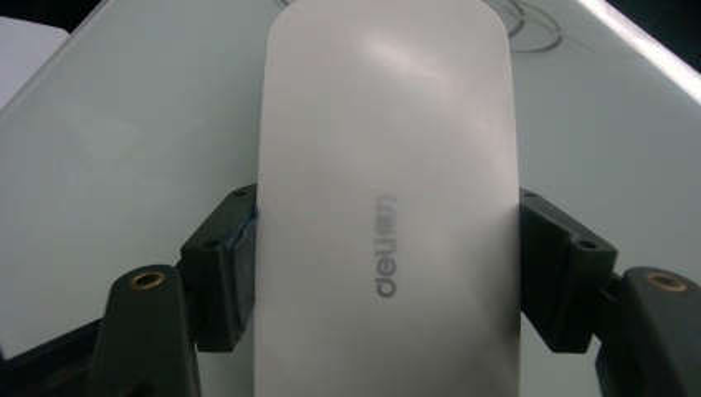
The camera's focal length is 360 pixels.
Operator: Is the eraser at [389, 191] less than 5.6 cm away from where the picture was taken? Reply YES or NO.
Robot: NO
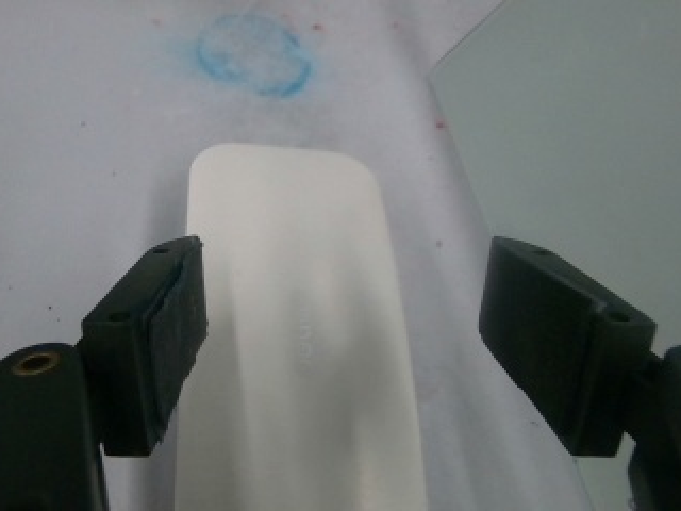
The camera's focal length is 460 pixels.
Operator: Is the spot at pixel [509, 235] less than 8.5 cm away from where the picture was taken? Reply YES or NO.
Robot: NO
